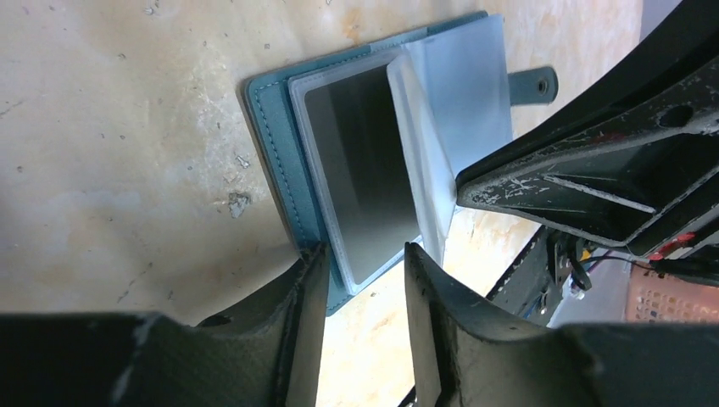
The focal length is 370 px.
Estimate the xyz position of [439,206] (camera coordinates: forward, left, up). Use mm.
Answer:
(146, -30, -1)

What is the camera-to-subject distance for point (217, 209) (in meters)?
0.121

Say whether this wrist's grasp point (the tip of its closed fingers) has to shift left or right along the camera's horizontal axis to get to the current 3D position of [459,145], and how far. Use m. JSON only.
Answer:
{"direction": "right", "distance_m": 0.051}

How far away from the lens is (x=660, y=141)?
14.0 centimetres

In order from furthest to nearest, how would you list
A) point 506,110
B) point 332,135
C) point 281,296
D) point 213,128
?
point 506,110
point 332,135
point 213,128
point 281,296

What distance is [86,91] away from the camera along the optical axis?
0.092 m

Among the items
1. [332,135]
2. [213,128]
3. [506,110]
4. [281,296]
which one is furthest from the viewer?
[506,110]

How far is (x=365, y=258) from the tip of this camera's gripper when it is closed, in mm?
22

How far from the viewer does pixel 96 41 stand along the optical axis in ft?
0.300

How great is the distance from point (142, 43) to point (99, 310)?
75 mm

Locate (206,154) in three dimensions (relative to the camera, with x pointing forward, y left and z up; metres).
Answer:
(0.116, 0.050, 0.015)

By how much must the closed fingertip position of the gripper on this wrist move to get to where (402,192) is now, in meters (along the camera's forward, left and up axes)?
(0.029, -0.018, 0.025)

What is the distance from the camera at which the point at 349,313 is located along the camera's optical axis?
0.577ft

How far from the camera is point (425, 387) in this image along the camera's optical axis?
0.094 metres

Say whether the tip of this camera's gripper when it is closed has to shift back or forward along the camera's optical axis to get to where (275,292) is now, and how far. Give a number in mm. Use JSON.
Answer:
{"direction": "back", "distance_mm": 55}

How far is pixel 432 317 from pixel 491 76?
17.6 centimetres

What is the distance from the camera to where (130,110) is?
0.325 ft

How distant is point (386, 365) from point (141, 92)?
0.177 metres

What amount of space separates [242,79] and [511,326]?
10.6 centimetres

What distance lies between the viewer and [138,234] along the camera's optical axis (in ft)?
0.347

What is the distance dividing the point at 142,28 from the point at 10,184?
5.0 centimetres

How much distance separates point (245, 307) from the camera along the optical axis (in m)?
0.083

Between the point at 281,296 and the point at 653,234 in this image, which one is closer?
the point at 281,296

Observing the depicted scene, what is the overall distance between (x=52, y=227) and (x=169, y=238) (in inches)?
1.11

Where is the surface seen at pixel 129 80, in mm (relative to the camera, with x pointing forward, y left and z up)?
(98, 64, 33)

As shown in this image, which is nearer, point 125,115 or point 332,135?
point 125,115
